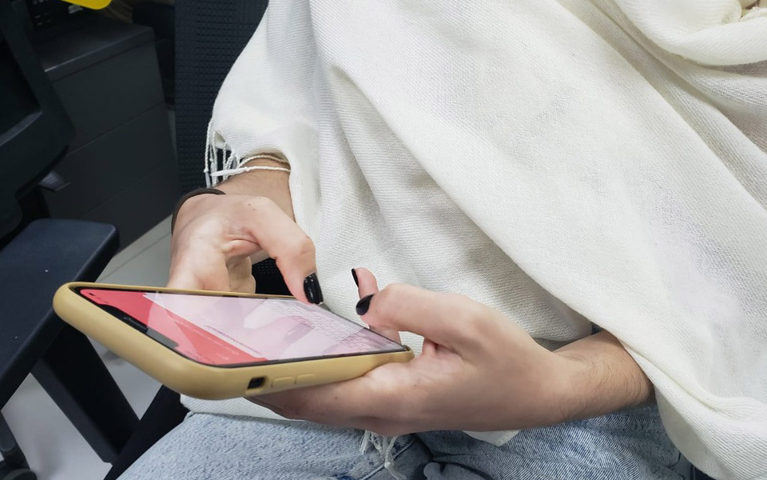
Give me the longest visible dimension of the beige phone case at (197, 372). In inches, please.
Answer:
I make the beige phone case at (197, 372) about 5.4 inches.
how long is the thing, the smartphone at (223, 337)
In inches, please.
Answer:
I'd guess 5.8 inches.
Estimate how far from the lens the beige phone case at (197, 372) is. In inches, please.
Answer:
Somewhere near 12.0 inches.
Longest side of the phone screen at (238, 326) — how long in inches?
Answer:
About 5.8 inches, I think.
